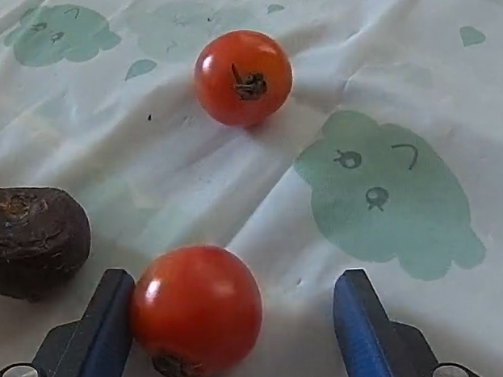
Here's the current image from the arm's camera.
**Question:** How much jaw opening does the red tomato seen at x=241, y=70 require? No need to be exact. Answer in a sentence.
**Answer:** To fit around the red tomato seen at x=241, y=70, the fingers should spread 3 cm.

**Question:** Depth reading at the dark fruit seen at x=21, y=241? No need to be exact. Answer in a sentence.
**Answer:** From where the picture was taken, the dark fruit seen at x=21, y=241 is about 12 cm away.

